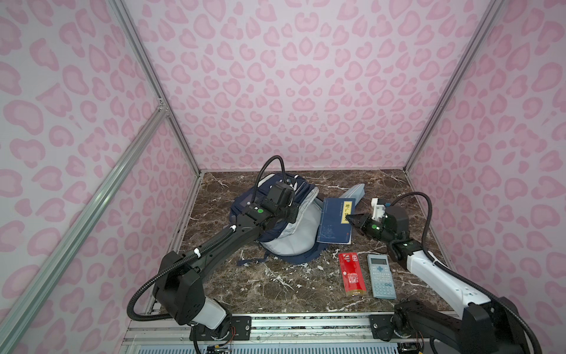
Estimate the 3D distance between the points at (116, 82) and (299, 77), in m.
0.640
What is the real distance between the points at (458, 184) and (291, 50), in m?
0.859
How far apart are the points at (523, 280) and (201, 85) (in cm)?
130.5
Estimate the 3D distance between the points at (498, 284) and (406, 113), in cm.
74.1
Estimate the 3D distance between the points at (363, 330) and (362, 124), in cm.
85.4
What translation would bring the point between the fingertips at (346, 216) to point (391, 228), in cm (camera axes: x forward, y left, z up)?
-17.6, -9.0, -1.1
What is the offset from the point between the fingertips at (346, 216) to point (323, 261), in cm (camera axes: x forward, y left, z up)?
6.4, 7.8, -18.9
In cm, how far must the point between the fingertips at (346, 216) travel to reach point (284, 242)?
28.4
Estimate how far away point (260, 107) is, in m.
0.991
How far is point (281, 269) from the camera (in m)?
0.879
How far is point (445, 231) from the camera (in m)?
0.991
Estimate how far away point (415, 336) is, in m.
0.726
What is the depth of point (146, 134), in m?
0.808
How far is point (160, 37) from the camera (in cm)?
78.1
